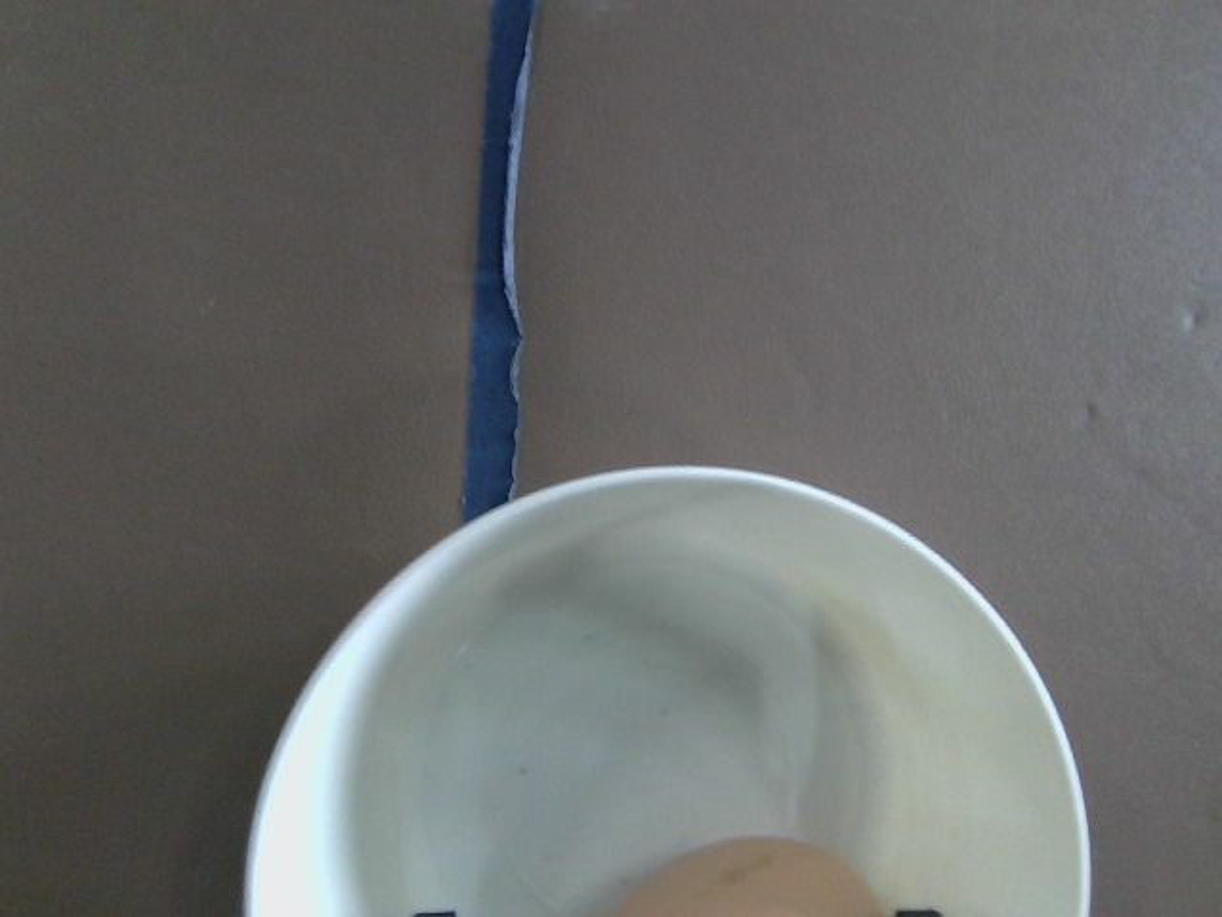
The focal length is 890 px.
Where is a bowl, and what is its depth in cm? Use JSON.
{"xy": [642, 667], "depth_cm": 17.1}
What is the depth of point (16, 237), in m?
0.168
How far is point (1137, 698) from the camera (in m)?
0.183
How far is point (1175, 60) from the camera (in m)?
0.184
